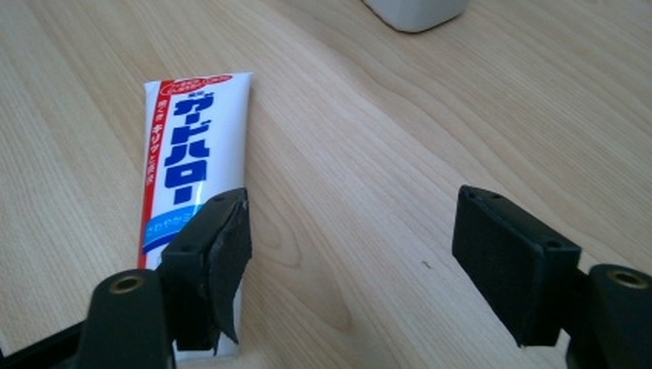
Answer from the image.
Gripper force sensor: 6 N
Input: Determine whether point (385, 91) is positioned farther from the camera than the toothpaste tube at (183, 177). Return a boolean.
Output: true
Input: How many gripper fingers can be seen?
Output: Two gripper fingers can be seen.
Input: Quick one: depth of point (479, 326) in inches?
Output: 6
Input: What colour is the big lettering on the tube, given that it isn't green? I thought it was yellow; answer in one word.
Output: Blue
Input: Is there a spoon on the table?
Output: No, there isn't.
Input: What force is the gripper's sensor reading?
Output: The gripper's force sensor reads 6 N.
